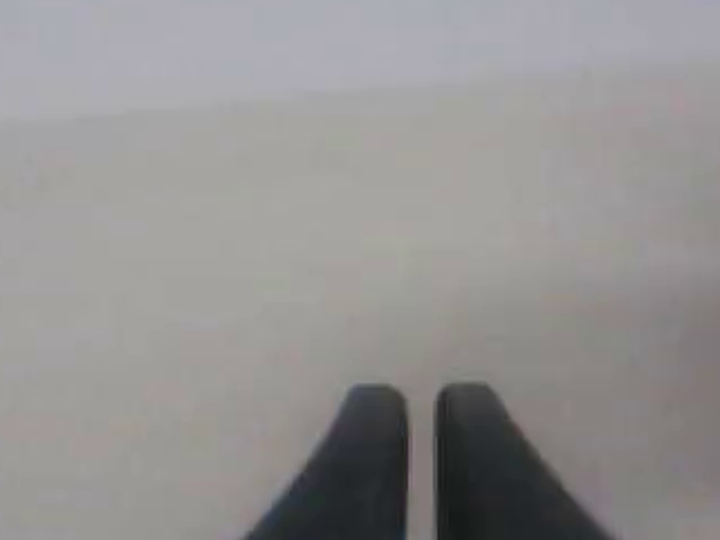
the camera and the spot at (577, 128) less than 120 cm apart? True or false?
True.
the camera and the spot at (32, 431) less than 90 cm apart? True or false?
True.
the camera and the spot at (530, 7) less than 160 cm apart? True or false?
True.
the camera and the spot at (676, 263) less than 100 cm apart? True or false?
True.
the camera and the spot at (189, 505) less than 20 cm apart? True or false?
False.
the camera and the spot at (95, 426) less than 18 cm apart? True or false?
False.
